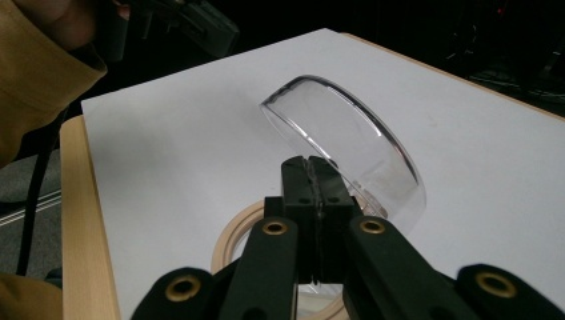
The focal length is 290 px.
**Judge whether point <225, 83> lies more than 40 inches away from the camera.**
No.

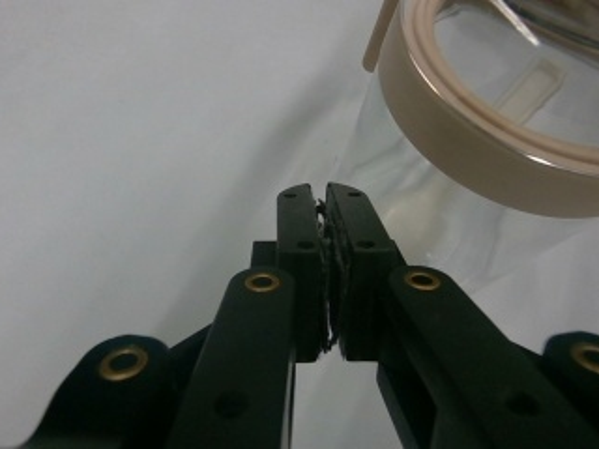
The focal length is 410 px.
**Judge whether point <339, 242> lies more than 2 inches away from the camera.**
Yes.

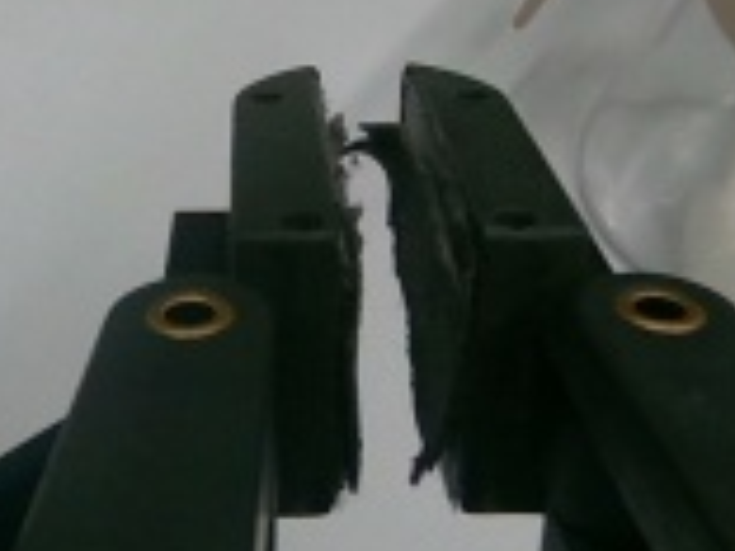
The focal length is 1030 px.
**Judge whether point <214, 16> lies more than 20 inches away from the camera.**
No.

